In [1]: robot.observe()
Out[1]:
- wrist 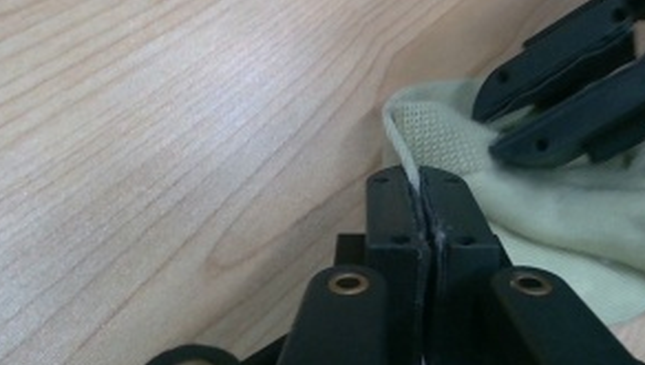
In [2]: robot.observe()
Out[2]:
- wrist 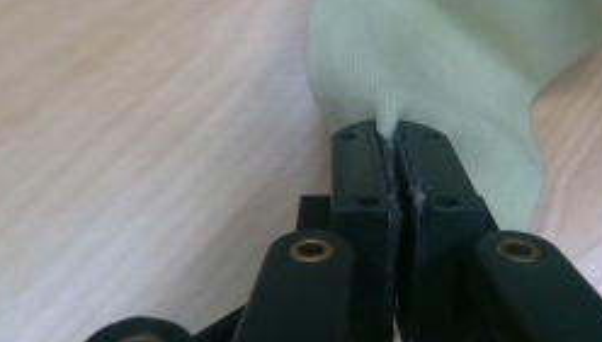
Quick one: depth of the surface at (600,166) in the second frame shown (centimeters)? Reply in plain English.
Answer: That's 15.5 centimeters.
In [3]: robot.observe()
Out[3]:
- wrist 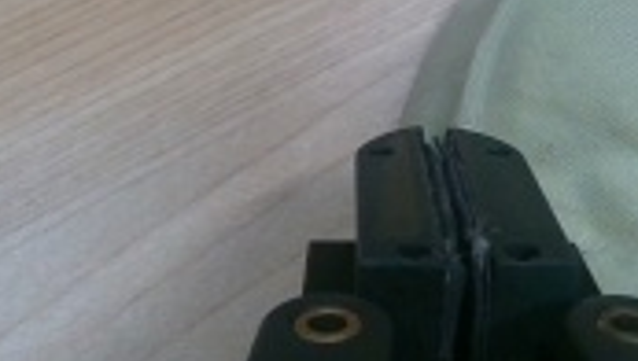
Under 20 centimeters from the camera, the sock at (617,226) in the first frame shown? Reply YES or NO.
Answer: YES
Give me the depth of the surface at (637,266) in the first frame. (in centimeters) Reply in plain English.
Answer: About 11.1 centimeters.
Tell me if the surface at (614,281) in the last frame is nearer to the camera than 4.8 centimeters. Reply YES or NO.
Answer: NO
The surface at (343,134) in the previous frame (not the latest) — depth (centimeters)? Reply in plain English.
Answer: About 11.2 centimeters from the camera.
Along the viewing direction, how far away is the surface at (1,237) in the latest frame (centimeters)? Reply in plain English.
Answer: I'd say 12.3 centimeters.
